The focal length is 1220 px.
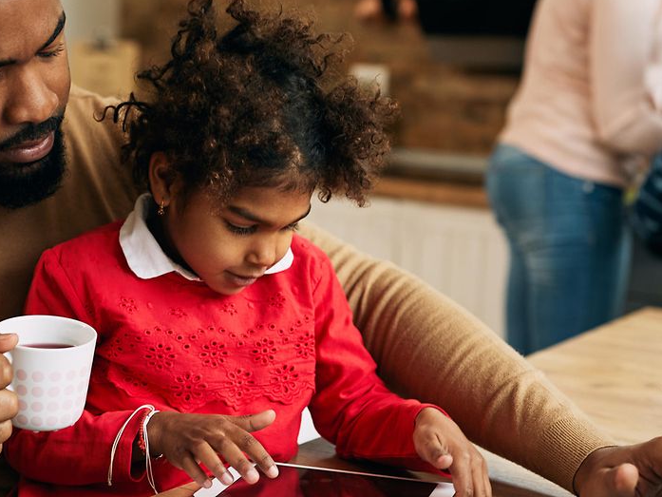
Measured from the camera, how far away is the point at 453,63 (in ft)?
12.7

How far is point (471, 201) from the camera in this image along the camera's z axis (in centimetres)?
349

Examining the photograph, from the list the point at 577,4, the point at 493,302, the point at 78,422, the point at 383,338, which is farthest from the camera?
the point at 493,302

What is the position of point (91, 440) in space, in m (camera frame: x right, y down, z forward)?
(-0.21, 0.17, 1.07)

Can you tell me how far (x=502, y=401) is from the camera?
118 cm

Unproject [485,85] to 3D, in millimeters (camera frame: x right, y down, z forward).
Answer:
(486, -514, 3847)

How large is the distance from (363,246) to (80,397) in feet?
9.48

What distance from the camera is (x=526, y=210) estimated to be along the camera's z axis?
9.44 feet

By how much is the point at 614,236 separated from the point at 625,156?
19 centimetres

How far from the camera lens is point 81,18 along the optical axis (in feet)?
14.5

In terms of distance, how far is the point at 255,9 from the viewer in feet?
4.11

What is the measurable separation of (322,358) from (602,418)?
0.33m

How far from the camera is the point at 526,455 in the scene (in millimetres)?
1135

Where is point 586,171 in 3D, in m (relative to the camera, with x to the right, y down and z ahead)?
(0.58, -0.18, 2.81)

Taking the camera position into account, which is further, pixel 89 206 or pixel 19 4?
pixel 89 206

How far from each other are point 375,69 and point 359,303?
9.00ft

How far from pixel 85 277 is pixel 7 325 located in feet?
0.78

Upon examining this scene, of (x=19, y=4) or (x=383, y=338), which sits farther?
(x=383, y=338)

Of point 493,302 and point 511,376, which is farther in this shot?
point 493,302

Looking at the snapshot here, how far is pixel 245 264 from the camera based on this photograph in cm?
119

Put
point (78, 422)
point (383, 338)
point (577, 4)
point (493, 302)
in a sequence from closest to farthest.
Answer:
point (78, 422)
point (383, 338)
point (577, 4)
point (493, 302)

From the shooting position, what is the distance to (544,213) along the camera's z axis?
2.85 m

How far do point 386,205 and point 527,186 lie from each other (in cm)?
84
